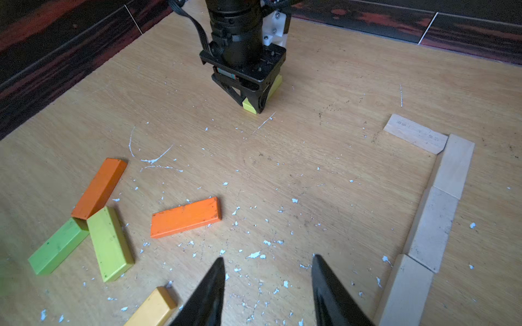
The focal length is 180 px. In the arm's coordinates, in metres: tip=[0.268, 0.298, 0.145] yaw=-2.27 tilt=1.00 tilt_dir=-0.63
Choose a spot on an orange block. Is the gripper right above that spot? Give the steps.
Orange block: at (185, 217)
Going straight down, the gripper lands at: (276, 272)
Gap right in the image ~ -0.118 m
Gap up in the image ~ 0.056 m
Image right, in the arm's axes = (cos(yaw), sin(yaw)) = (cos(-2.27), sin(-2.27)) = (-0.644, -0.765)
Image up, in the arm's axes = (-sin(yaw), cos(yaw)) = (0.765, -0.644)
Move = gap right * image right + gap up * image up = -0.118 * (-0.644, -0.765) + 0.056 * (0.765, -0.644) = (0.119, 0.054) m
New position = tip + move = (0.268, 0.298) + (0.119, 0.054) = (0.387, 0.352) m
Length of the move = sqrt(0.119**2 + 0.054**2) = 0.131 m
Lined up (within 0.02 m)? 0.131 >= 0.02, so no
